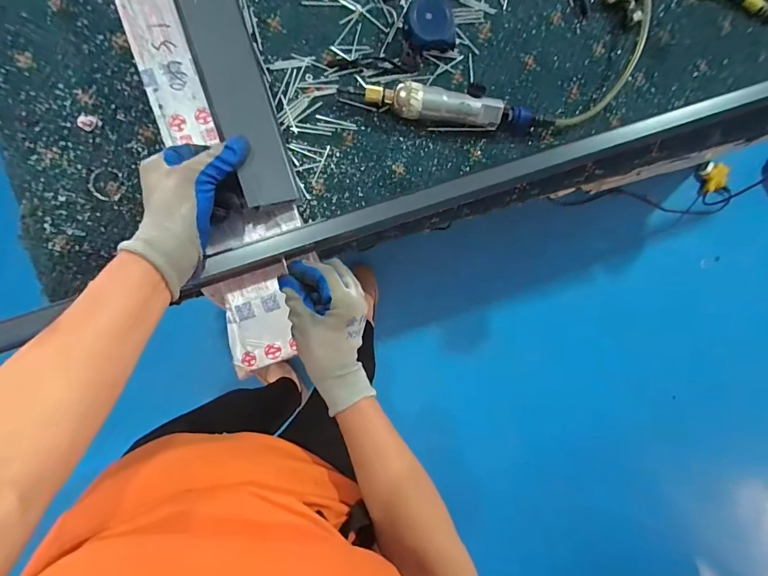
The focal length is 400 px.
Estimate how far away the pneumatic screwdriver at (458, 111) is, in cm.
52.3
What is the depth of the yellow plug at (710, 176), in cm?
140.8
